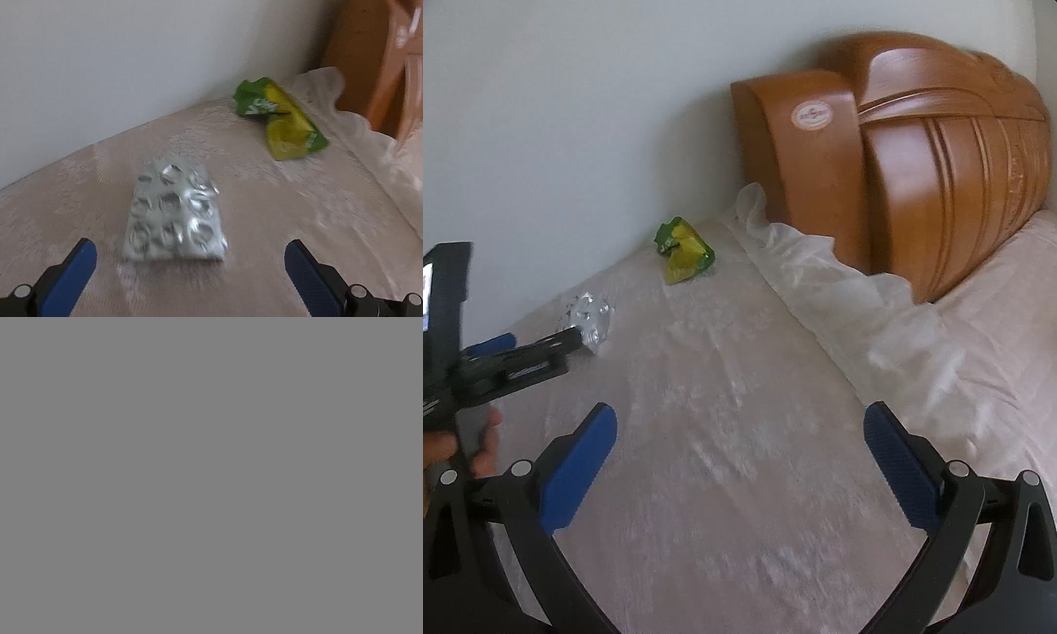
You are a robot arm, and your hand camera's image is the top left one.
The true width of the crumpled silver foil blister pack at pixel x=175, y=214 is 6 cm.
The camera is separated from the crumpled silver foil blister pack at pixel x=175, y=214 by 14 cm.
